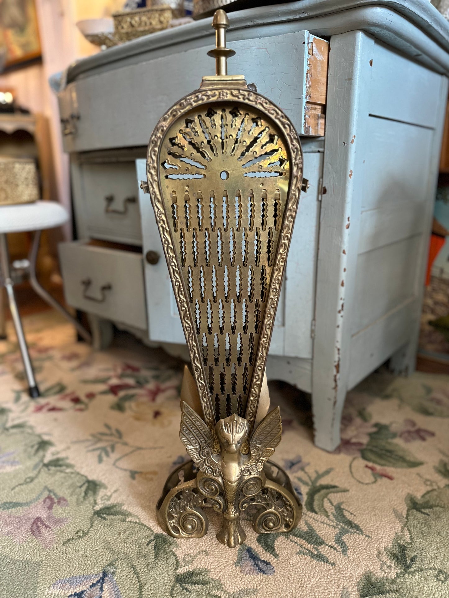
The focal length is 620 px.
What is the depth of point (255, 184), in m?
1.232
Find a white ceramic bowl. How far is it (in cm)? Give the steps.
Pixel: (96, 26)
Edges: (76, 26), (113, 25)
Span in the image = √((113 − 76)² + (26 − 25)²) = 37 px
Real span ≈ 11.2 cm
Distance = focal length × real span / span in the image = 620 × 11.2 / 37 = 187.7 cm
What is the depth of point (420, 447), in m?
1.651
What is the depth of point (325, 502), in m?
1.442
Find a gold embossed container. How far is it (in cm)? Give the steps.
Pixel: (140, 22)
Edges: (114, 29), (171, 14)
Span in the image = √((171 − 114)² + (29 − 14)²) = 59 px
Real span ≈ 16.7 cm
Distance = focal length × real span / span in the image = 620 × 16.7 / 59 = 175.5 cm
